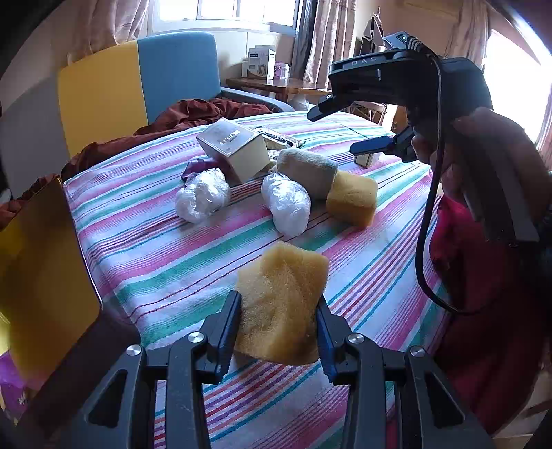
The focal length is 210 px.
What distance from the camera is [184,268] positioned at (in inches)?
6.64

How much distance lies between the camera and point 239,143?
8.90 inches

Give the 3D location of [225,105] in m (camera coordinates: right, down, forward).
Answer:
(-0.165, -0.460, 0.599)

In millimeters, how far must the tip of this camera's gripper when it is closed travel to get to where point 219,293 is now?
49

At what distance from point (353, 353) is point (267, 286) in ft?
0.172

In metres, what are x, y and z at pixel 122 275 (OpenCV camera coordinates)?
(-0.134, 0.030, 0.151)

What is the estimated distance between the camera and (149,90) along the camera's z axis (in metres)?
0.587

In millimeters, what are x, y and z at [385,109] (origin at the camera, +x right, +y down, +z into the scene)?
(936, -1115, 1352)

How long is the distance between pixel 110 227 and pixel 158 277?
10.5 cm

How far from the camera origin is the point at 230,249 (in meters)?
0.188

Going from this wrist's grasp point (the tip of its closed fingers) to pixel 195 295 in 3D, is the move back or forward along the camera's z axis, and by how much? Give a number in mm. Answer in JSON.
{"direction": "forward", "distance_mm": 22}

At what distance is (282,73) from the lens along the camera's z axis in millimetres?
1069

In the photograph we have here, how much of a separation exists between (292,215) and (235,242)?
0.058 m

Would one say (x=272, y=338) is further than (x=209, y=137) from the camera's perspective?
No

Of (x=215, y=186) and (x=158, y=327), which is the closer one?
(x=158, y=327)

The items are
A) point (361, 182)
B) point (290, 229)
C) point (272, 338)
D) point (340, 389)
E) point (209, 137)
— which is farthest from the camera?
point (209, 137)

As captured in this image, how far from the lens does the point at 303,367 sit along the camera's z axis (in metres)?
0.123

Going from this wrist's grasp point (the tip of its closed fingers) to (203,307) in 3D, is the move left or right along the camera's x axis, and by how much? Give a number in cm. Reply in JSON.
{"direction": "left", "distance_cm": 5.3}

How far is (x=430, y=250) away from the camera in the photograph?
0.202 meters

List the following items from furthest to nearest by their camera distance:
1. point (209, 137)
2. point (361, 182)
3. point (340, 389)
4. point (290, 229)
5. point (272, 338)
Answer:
point (209, 137) > point (361, 182) > point (290, 229) > point (340, 389) > point (272, 338)

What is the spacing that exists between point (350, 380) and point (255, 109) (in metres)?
0.725

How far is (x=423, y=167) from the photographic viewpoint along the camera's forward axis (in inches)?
15.72

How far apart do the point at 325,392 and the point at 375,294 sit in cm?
9.4

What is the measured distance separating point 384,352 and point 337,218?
176 millimetres

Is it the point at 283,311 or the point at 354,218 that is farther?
the point at 354,218

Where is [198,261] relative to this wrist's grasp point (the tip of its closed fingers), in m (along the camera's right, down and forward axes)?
(-0.066, -0.017, 0.044)

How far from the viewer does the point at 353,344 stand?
0.071 m
